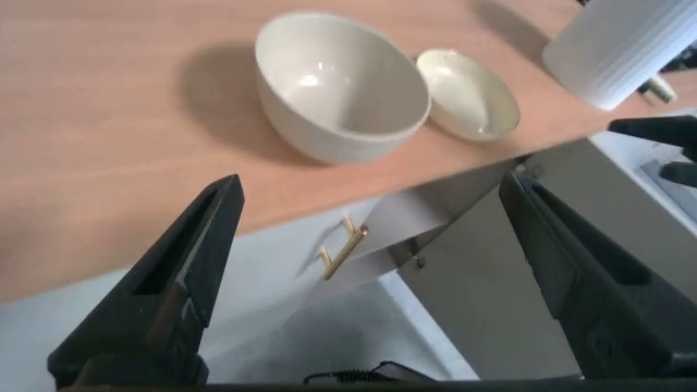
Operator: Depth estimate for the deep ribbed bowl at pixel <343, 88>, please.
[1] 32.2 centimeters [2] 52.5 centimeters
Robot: [1] 32.2 centimeters
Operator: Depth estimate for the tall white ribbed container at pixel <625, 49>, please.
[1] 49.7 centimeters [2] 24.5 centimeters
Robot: [1] 49.7 centimeters
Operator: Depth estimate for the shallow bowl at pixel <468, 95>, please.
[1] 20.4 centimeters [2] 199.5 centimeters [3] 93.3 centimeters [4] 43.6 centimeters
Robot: [4] 43.6 centimeters
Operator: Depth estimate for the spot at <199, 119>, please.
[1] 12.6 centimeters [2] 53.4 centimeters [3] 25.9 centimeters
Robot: [3] 25.9 centimeters
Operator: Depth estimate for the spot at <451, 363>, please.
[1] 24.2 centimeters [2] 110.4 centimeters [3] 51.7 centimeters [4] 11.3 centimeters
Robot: [2] 110.4 centimeters
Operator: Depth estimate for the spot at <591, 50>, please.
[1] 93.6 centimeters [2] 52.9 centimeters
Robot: [2] 52.9 centimeters
